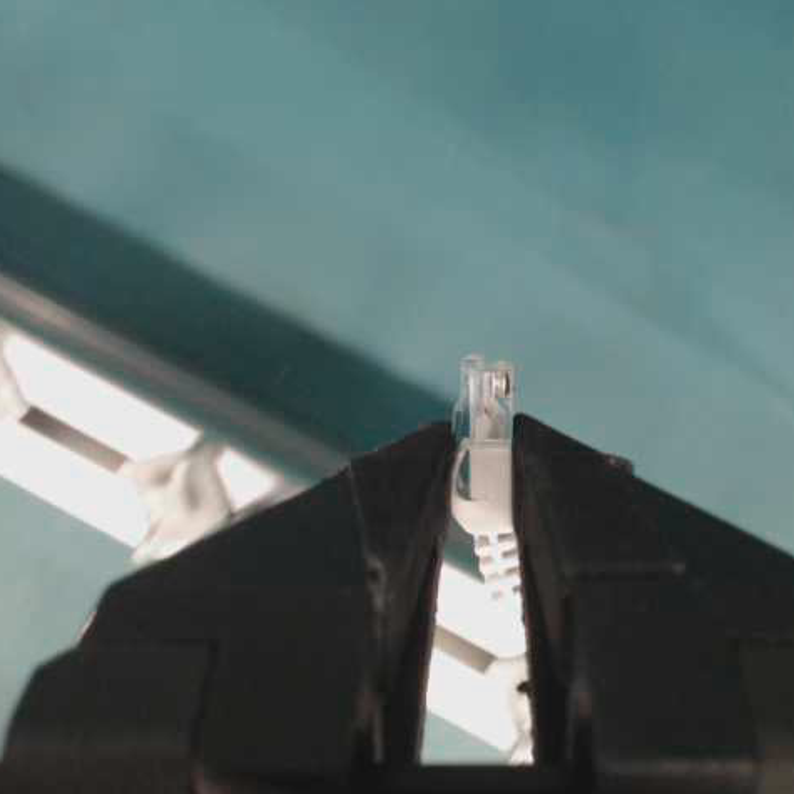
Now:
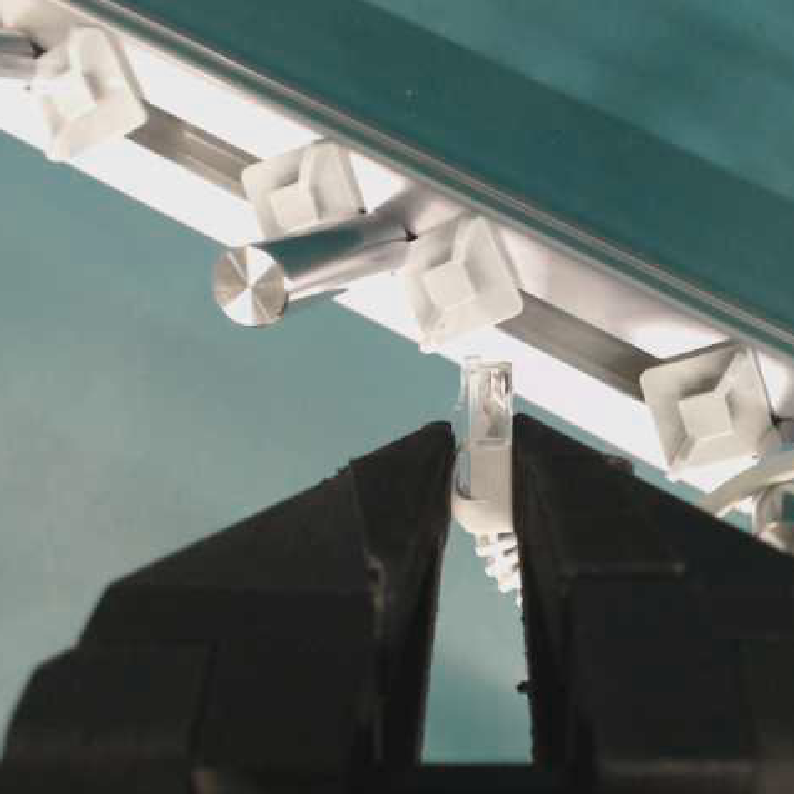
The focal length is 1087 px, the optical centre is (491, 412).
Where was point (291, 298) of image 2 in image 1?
hidden
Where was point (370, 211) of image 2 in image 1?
[239, 509]
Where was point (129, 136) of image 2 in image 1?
[13, 422]
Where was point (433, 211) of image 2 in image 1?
hidden
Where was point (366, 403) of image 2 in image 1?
hidden
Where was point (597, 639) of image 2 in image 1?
on the gripper
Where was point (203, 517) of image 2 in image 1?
hidden
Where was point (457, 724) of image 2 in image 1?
out of view
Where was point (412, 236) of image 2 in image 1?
hidden
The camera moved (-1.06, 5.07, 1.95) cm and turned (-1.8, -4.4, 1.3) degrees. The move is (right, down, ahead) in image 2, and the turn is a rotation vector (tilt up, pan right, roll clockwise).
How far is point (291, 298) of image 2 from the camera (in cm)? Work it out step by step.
Same point in image 1: hidden, so can't triangulate
Estimated depth: about 15.5 cm
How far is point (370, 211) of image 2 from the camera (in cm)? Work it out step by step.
Same point in image 1: (239, 509)
Lens distortion: small
Corrected for the turn = (239, 509) rotated by (1.8, 4.4, -1.3) degrees = (328, 478)
Parallax in y = 478 - 211 = 267 px
Pixels from centre = 478 - 412 = 66 px
Depth = (focal length * move down - pixels from centre * move ahead) / parallax = (1087 * 5.07 - 66 * 1.95) / 267 = (5511.09 - 128.7) / 267 = 5382.39 / 267 = 20.2 cm
